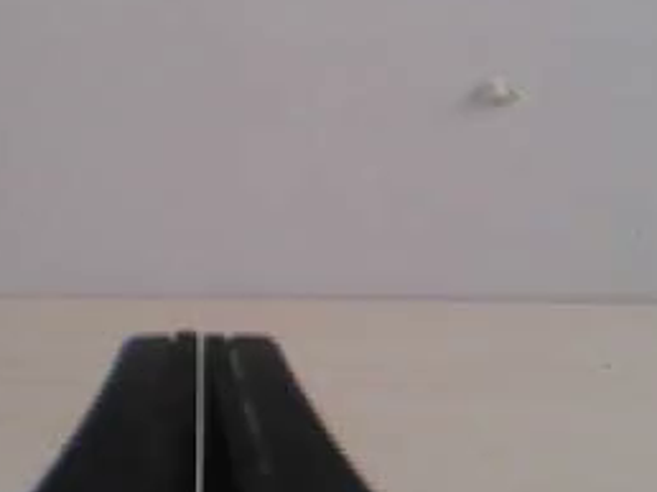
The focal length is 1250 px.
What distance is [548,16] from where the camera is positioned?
661 millimetres

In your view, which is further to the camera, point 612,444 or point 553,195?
point 553,195

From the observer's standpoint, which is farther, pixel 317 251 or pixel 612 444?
pixel 317 251

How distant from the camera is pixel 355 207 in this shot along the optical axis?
702 millimetres

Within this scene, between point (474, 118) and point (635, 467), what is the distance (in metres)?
0.199

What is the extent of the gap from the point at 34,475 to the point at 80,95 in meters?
0.208

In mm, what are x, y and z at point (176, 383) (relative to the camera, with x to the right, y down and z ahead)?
(-12, 11, 104)

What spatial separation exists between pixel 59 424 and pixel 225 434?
0.508 metres

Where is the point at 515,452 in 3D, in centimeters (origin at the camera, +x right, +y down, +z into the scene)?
(8.2, 9.0, 58.9)

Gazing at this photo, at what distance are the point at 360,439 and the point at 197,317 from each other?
0.143 metres

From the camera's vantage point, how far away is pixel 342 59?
2.172 feet

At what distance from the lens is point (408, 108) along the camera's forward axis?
0.678m

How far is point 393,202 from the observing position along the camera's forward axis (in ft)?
2.303

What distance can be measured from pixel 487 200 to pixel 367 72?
101 millimetres

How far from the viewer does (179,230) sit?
2.293 ft

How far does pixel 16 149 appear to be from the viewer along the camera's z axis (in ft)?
2.194

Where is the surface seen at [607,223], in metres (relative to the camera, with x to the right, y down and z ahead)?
(0.153, -0.014, 0.717)

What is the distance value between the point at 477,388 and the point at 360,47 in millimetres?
182

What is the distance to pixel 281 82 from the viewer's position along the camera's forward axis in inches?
26.17

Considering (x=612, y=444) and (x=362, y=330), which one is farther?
(x=362, y=330)

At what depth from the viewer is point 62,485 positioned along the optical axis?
8.8cm
